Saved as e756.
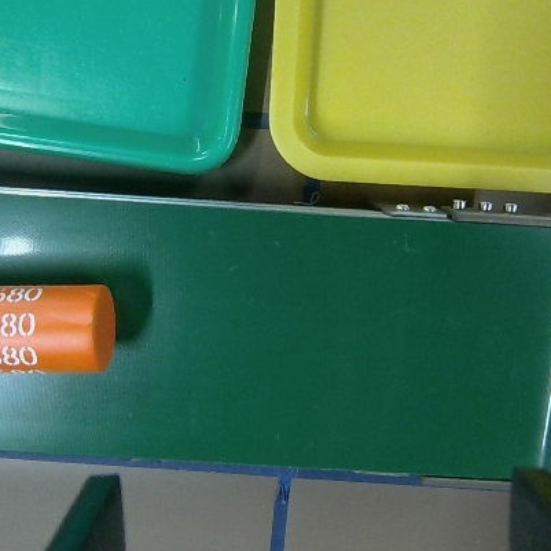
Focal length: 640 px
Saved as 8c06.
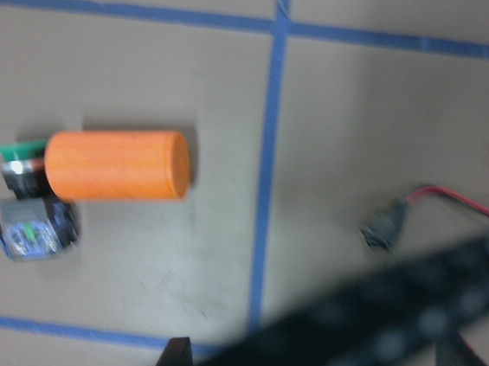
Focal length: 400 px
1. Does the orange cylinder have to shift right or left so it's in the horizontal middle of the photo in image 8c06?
Right
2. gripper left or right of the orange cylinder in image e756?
Right
